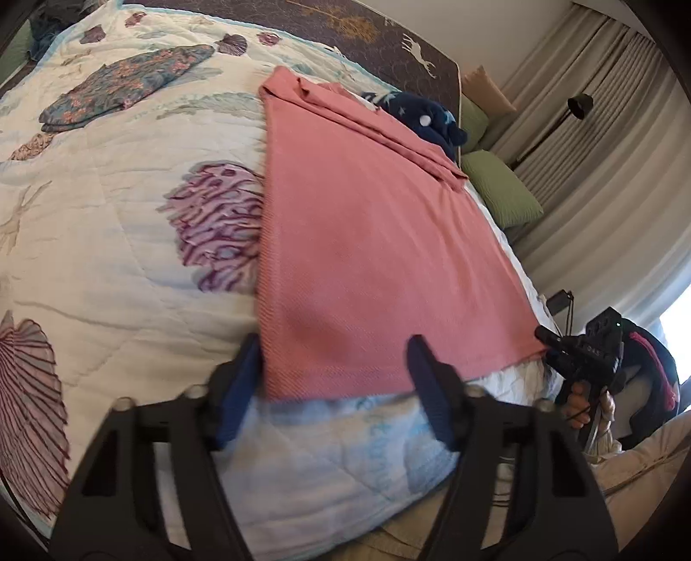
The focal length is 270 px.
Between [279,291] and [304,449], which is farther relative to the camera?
[279,291]

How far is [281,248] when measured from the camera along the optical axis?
0.471ft

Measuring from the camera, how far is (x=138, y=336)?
0.089 meters

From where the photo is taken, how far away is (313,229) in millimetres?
165

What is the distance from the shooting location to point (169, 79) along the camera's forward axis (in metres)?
0.255

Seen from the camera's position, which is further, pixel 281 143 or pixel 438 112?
pixel 438 112

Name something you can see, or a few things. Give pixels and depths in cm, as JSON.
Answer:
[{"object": "navy star-print garment", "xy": [423, 121], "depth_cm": 52.2}, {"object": "seashell quilt", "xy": [108, 241], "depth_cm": 10.2}, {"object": "pink knit garment", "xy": [371, 241], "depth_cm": 18.7}]

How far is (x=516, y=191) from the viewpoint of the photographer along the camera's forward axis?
40.64 inches

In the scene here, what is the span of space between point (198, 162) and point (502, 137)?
175.1 centimetres

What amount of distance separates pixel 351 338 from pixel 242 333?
0.056m

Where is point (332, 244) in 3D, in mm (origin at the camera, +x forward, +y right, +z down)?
(166, -1, -20)

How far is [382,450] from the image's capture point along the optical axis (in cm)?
11.1

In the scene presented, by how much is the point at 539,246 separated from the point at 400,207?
4.325 feet

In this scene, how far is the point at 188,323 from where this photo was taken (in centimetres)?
10.3

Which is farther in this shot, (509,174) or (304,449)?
(509,174)

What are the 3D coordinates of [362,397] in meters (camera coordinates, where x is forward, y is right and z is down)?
(0.122, 0.014, 0.060)

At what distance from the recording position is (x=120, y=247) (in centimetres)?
10.3

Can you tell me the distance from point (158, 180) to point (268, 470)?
0.561 feet
